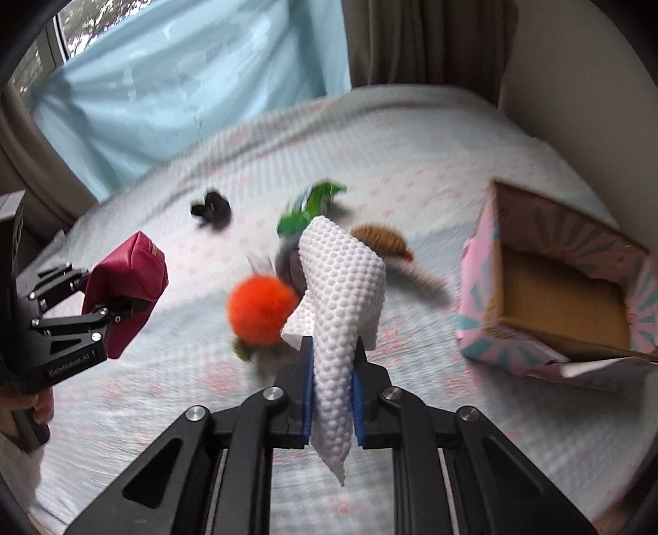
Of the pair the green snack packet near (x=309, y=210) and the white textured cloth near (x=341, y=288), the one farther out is the green snack packet.
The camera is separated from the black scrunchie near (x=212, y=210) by 0.375 m.
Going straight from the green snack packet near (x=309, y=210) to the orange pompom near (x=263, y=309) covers 0.154 m.
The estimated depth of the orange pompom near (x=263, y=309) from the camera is 0.224 m.
